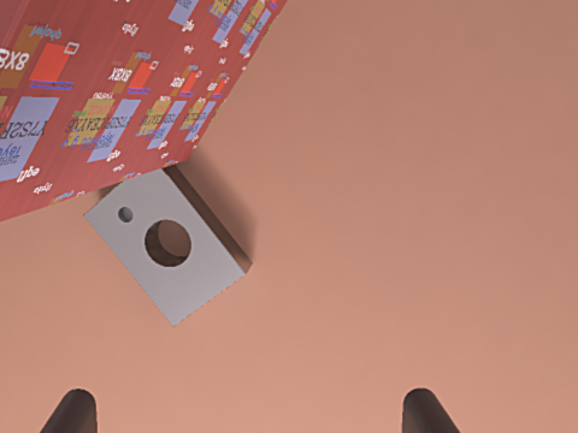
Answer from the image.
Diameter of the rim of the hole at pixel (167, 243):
1 inch
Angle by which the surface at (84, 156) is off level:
90 deg
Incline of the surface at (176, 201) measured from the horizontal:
1 deg
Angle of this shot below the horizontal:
77 deg
